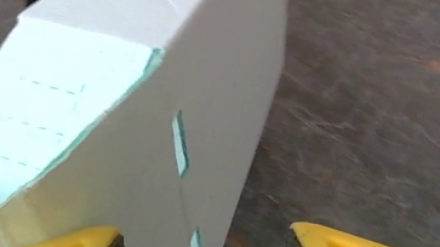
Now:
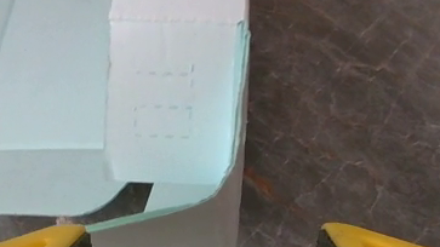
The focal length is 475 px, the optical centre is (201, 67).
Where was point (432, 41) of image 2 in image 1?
[388, 100]
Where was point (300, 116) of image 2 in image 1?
[270, 174]
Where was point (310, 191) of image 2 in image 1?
[281, 246]
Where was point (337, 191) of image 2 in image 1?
hidden
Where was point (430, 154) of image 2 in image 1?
[391, 206]
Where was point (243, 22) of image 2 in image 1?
moved
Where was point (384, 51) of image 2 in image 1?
[346, 110]
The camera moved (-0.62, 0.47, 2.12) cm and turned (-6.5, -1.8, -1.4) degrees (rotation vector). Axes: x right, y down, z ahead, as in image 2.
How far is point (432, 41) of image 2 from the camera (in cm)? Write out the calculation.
Same point in image 1: (388, 100)
Lens distortion: small
Without the rotation = (388, 100) rotated by (6.5, 1.8, 1.4) degrees = (405, 51)
Shift in x = 405 - 432 = -27 px
Pixels from centre = 405 - 201 = 204 px
Depth = (focal length * move right - pixels from centre * move ahead) / shift = (475 * (-0.62) - 204 * 2.12) / (-27) = (-294.5 - 432.48) / (-27) = -726.98 / (-27) = 26.9 cm
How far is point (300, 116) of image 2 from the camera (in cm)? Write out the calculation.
Same point in image 1: (270, 174)
Lens distortion: small
Without the rotation = (270, 174) rotated by (6.5, 1.8, 1.4) degrees = (282, 121)
Shift in x = 282 - 300 = -18 px
Pixels from centre = 282 - 201 = 81 px
Depth = (focal length * move right - pixels from centre * move ahead) / shift = (475 * (-0.62) - 81 * 2.12) / (-18) = (-294.5 - 171.72) / (-18) = -466.22 / (-18) = 25.9 cm
